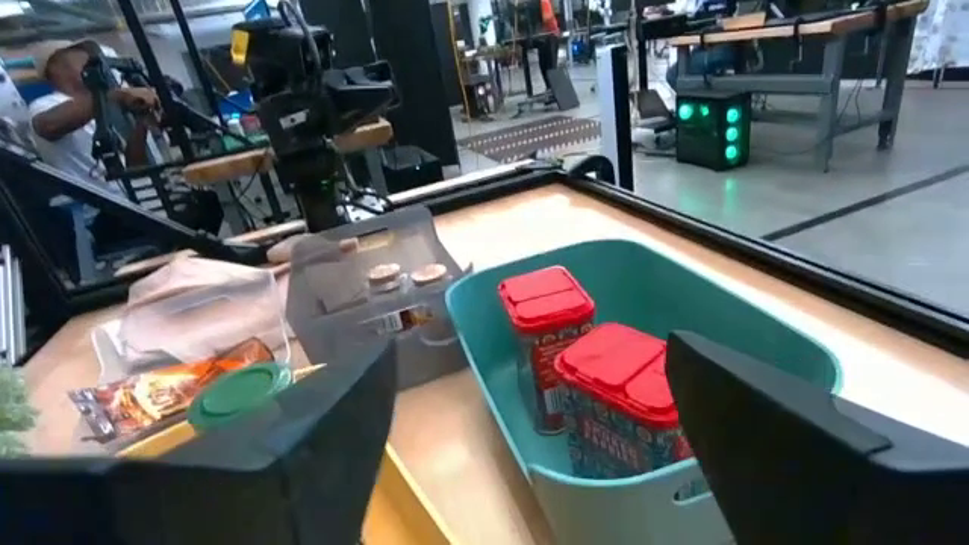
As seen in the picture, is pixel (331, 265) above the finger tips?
Yes.
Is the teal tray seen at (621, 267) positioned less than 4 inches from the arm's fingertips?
no
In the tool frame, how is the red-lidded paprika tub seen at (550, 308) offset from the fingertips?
Shift 1.2 inches to the right, 2.5 inches down and 6.6 inches forward.
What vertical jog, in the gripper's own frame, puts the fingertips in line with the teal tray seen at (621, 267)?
The up/down move of the end effector in its own frame that lines it up with the teal tray seen at (621, 267) is 2.5 inches down.
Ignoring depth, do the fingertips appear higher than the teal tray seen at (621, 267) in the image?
No.
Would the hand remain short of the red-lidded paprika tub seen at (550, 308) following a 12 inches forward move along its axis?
no
